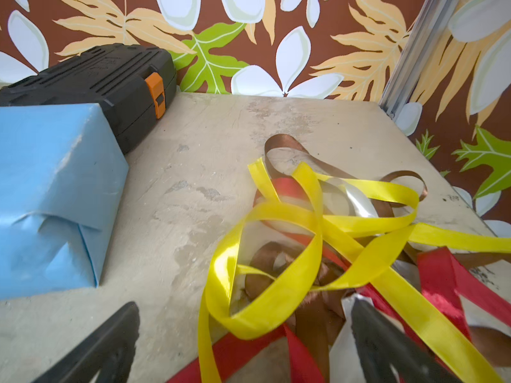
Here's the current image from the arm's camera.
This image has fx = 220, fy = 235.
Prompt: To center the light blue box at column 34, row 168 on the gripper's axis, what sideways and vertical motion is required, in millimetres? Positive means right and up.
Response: [-134, 39]

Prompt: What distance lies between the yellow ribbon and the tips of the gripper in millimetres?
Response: 39

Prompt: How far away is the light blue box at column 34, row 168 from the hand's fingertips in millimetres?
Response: 154

